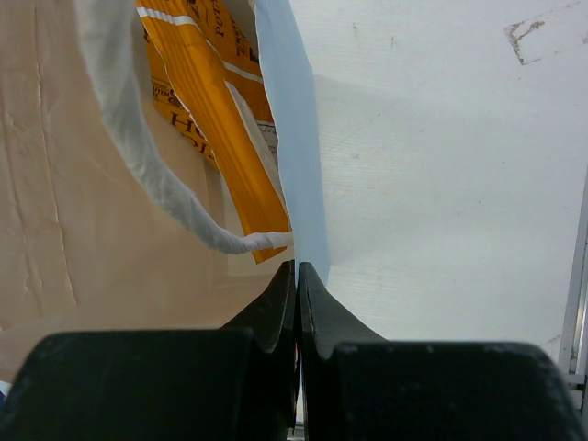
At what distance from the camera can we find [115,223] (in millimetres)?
379

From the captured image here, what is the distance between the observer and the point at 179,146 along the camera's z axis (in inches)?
14.73

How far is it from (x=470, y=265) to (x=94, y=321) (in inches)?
15.55

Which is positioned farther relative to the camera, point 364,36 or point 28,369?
point 364,36

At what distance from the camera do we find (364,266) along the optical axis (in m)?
0.389

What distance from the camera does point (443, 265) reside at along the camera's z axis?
388 millimetres

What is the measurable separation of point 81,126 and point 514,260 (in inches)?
19.06

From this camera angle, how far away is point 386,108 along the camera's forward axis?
38.0 cm

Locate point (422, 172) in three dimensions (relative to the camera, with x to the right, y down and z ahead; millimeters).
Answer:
(128, -57, 383)

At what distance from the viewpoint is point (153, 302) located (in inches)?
14.63

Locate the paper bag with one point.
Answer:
(297, 157)

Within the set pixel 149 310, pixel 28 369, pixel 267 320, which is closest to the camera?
pixel 28 369

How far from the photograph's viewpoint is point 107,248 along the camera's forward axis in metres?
0.373

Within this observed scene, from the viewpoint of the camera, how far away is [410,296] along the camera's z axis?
390 millimetres

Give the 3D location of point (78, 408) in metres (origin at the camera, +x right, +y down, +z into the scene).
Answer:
(-0.019, 0.015, 0.030)

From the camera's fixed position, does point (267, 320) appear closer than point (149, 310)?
Yes

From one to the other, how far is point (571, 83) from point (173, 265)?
46.2 centimetres

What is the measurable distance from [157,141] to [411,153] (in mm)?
265
